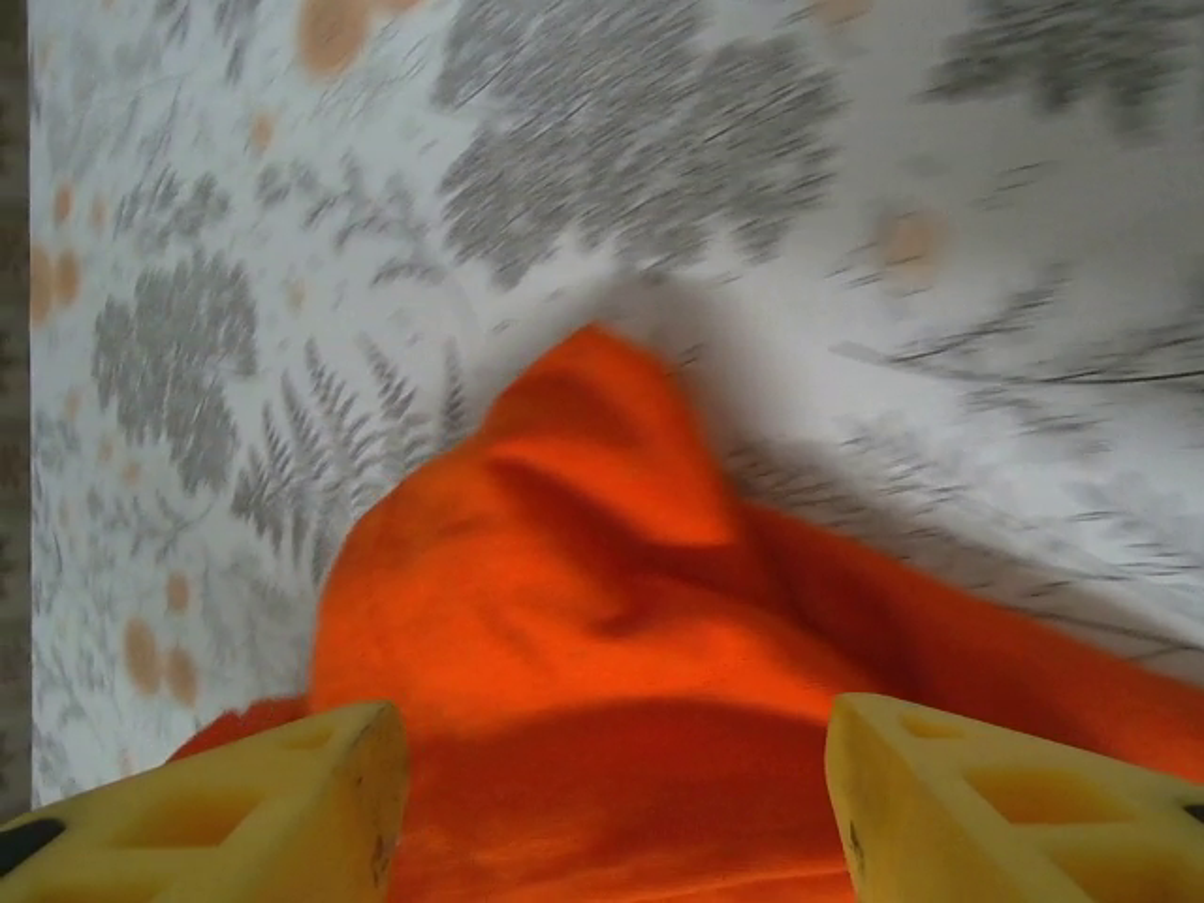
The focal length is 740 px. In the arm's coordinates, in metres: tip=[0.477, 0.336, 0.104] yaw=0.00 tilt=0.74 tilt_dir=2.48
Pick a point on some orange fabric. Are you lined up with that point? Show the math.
Orange fabric: pixel (612, 648)
Going straight down, the gripper lands at: (775, 640)
Offset right in the image ≈ -0.030 m
Offset up in the image ≈ -0.004 m
Image right, in the arm's axes = (cos(yaw), sin(yaw)) = (cos(0.00), sin(0.00)) = (1.000, 0.000)
Image up, in the arm's axes = (-sin(yaw), cos(yaw)) = (0.000, 1.000)
Move = offset right × image right + offset up × image up = -0.030 × (1.000, 0.000) + (-0.004) × (0.000, 1.000) = (-0.030, -0.004) m
New position = tip + move = (0.477, 0.336) + (-0.030, -0.004) = (0.447, 0.332) m
Distance to move = √((-0.030)² + (-0.004)²) = 0.030 m
Lined up (within 0.02 m)? 0.030 ≥ 0.02, so no
